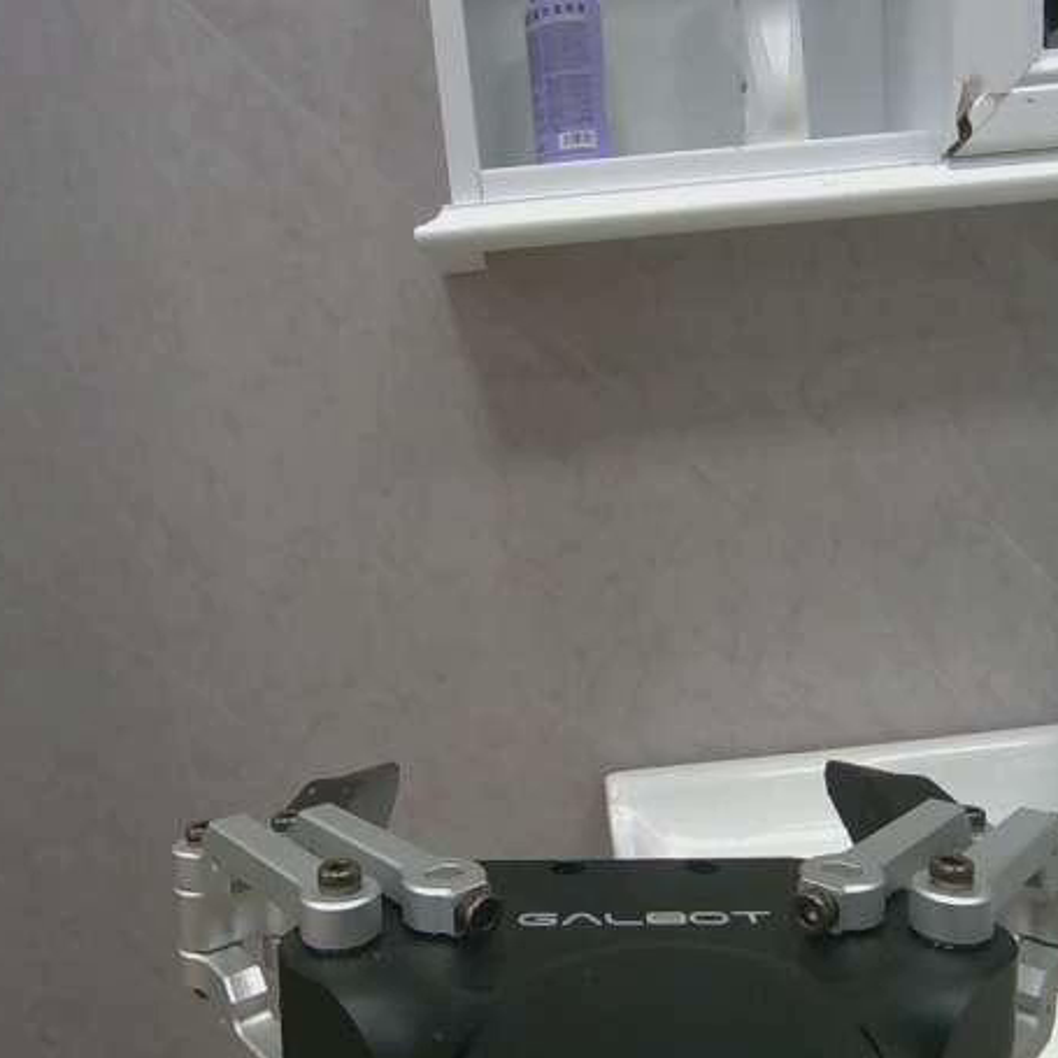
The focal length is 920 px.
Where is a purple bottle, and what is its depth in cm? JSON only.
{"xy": [566, 73], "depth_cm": 51.3}
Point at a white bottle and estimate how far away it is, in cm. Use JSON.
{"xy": [773, 56], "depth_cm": 51.1}
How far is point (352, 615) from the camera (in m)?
0.659
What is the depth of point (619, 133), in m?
0.591
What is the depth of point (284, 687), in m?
0.669
